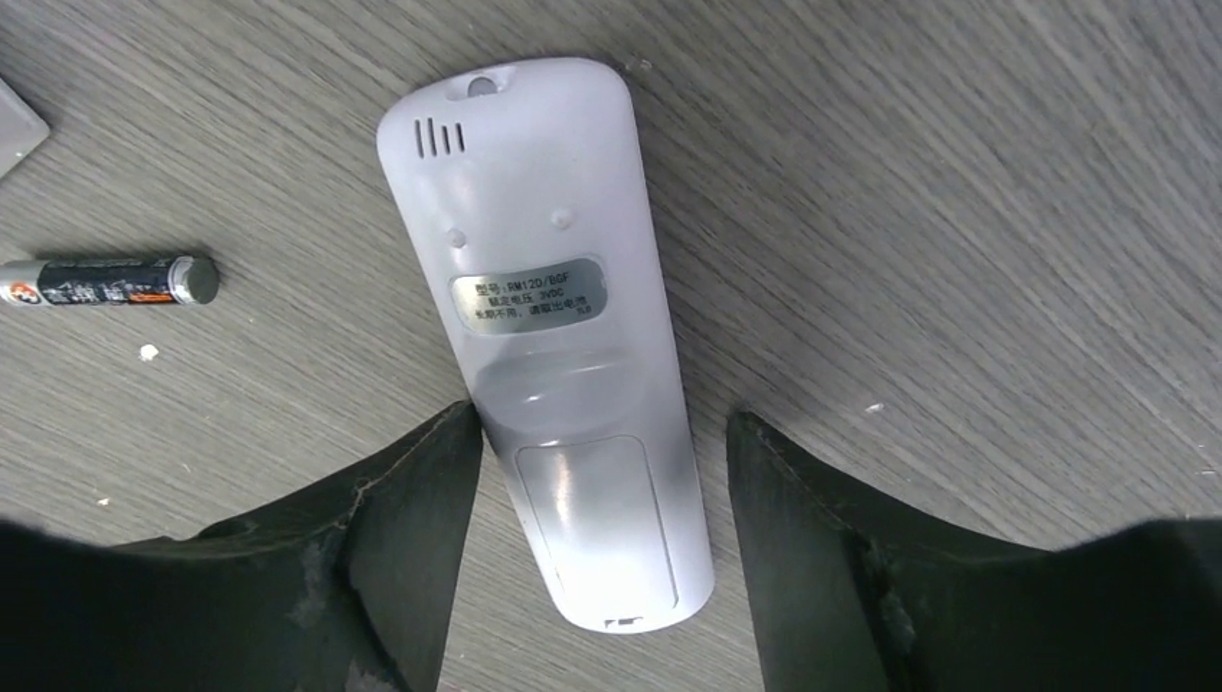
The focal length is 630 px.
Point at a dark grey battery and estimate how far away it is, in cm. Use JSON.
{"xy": [167, 280], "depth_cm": 12.7}
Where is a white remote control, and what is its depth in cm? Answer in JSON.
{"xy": [506, 143], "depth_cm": 10.0}
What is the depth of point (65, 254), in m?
0.135
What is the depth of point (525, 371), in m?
0.123
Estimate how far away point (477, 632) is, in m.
0.202
